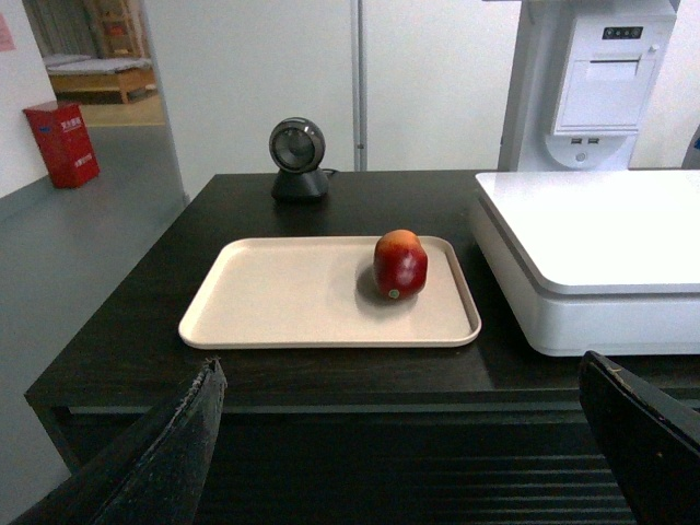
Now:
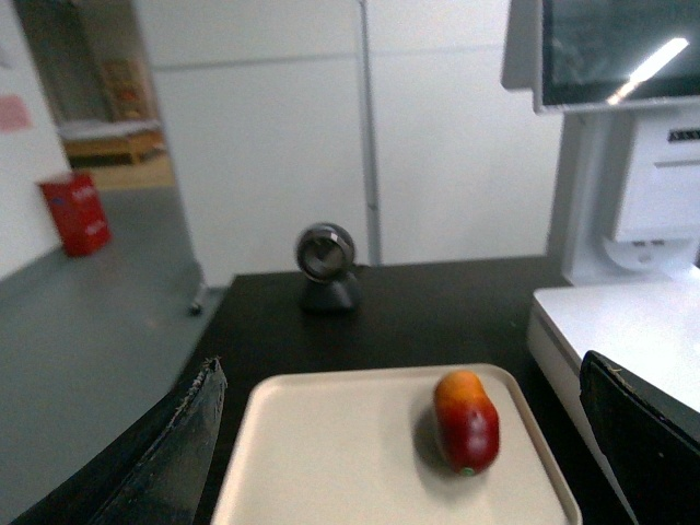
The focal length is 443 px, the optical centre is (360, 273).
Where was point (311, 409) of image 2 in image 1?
[272, 264]
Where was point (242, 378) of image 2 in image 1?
[213, 243]
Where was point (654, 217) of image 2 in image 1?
[588, 112]
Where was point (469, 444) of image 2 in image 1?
[399, 275]
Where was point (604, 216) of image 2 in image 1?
[546, 112]
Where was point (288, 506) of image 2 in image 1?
[243, 321]
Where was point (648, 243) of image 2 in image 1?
[584, 141]
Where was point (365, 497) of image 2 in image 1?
[310, 317]
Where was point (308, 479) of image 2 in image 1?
[263, 305]
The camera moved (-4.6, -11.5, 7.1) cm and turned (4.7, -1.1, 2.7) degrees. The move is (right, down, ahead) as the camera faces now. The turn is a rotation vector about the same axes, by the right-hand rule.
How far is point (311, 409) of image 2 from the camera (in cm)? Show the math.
In image 1: (272, 264)
Lens distortion: small
Corrected for the turn = (272, 264) rotated by (-4.7, 1.1, -2.7) degrees = (281, 304)
Shift in y = 304 - 409 = -105 px
Pixels from centre = 304 - 273 = 31 px
Depth = (focal length · move down - pixels from centre · move ahead) / shift = (443 · (-11.5) - 31 · 7.1) / (-105) = (-5094.5 - 220.1) / (-105) = -5314.6 / (-105) = 50.6 cm
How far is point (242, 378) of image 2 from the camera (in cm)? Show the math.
In image 1: (213, 243)
Lens distortion: small
Corrected for the turn = (213, 243) rotated by (-4.7, 1.1, -2.7) degrees = (222, 286)
Shift in y = 286 - 378 = -92 px
Pixels from centre = 286 - 273 = 13 px
Depth = (focal length · move down - pixels from centre · move ahead) / shift = (443 · (-11.5) - 13 · 7.1) / (-92) = (-5094.5 - 92.3) / (-92) = -5186.8 / (-92) = 56.4 cm
